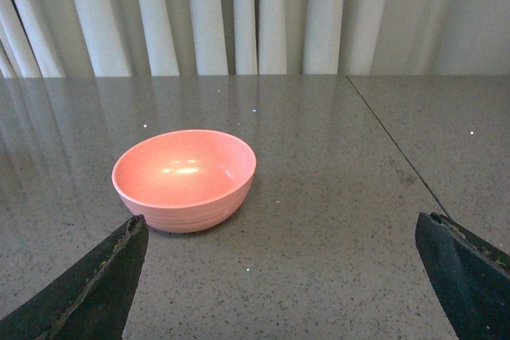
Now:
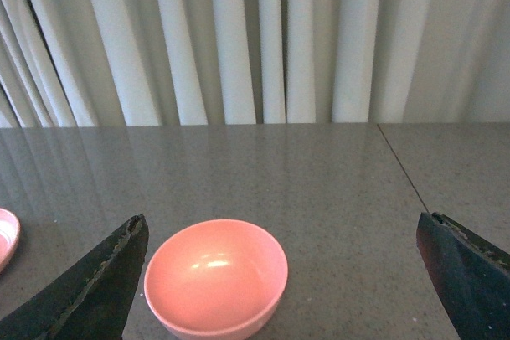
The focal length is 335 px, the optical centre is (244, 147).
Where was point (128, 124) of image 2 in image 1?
[97, 75]
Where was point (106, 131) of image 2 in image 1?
[74, 80]
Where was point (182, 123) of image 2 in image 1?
[153, 74]
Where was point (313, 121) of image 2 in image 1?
[285, 72]
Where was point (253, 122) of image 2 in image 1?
[225, 73]
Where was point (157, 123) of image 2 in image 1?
[128, 74]
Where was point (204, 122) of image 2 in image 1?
[176, 73]
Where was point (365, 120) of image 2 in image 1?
[334, 72]
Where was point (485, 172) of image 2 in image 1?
[444, 110]
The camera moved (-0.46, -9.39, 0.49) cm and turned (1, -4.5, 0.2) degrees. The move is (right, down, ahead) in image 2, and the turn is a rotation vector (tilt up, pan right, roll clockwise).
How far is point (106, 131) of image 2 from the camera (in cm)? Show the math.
Same point in image 1: (74, 80)
Lens distortion: small
Without the rotation = (74, 80) rotated by (-1, 4.5, -0.2) degrees = (106, 89)
Parallax in y = 89 - 131 = -42 px
Pixels from centre = 89 - 147 = -58 px
Depth = (focal length × move down - pixels from centre × move ahead) / parallax = (335 × (-9.39) - (-58) × 0.49) / (-42) = (-3145.65 - (-28.42)) / (-42) = -3117.23 / (-42) = 74.2 cm
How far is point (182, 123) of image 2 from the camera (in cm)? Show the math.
Same point in image 1: (153, 74)
Lens distortion: small
Without the rotation = (153, 74) rotated by (-1, 4.5, -0.2) degrees = (181, 82)
Parallax in y = 82 - 123 = -41 px
Pixels from centre = 82 - 147 = -65 px
Depth = (focal length × move down - pixels from centre × move ahead) / parallax = (335 × (-9.39) - (-65) × 0.49) / (-41) = (-3145.65 - (-31.85)) / (-41) = -3113.8 / (-41) = 75.9 cm
